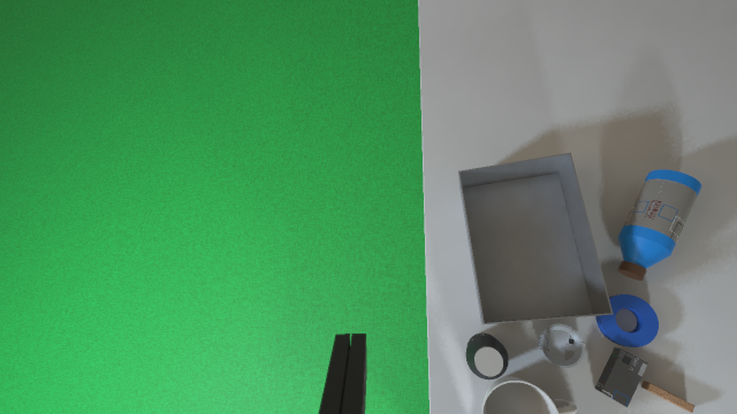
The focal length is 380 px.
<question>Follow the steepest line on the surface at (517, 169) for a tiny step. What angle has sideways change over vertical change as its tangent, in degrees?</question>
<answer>Approximately 0°.</answer>
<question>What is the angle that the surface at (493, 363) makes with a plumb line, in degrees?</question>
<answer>Approximately 90°.</answer>
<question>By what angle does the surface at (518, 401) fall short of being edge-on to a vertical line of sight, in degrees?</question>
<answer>Approximately 90°.</answer>
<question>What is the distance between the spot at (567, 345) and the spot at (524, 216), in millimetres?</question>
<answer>Approximately 192 millimeters.</answer>
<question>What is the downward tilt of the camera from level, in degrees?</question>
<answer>Approximately 68°.</answer>
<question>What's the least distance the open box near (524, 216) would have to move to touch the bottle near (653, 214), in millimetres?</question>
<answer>Approximately 35 millimeters.</answer>
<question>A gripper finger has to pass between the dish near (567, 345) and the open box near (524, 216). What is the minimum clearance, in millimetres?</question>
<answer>Approximately 8 millimeters.</answer>
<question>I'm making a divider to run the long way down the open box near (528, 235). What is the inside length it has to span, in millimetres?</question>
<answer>Approximately 214 millimeters.</answer>
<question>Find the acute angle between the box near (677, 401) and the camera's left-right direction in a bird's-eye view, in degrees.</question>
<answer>Approximately 29°.</answer>
